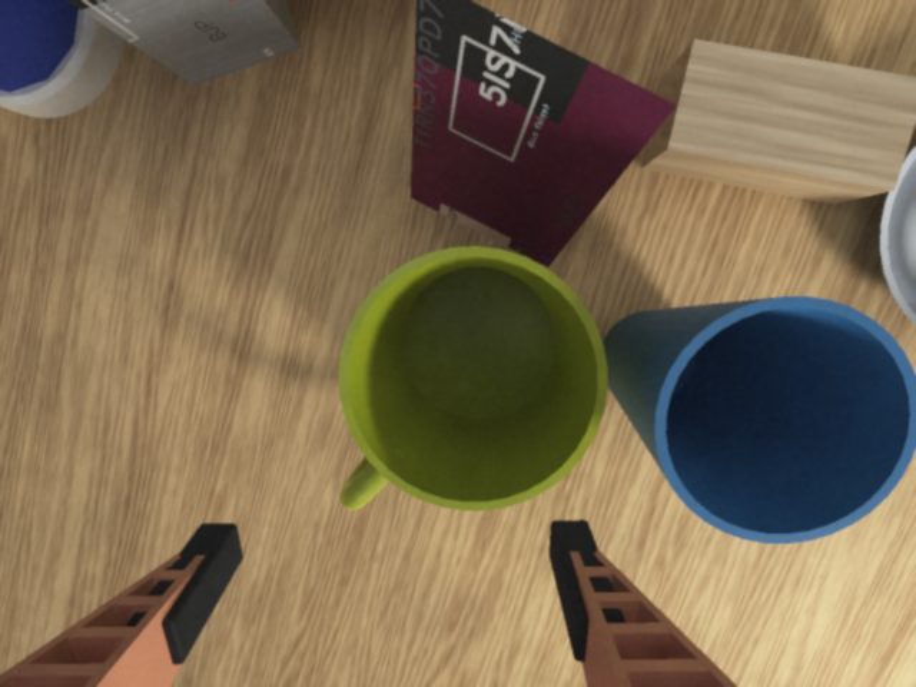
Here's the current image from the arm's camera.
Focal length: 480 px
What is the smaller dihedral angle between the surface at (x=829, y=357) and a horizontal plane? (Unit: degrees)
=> 85 degrees
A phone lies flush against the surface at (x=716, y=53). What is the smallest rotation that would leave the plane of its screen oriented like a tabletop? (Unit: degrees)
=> 0 degrees
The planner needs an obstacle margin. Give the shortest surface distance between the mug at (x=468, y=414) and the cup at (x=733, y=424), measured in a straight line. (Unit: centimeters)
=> 1.1 cm
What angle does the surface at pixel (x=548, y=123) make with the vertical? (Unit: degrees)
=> 23 degrees
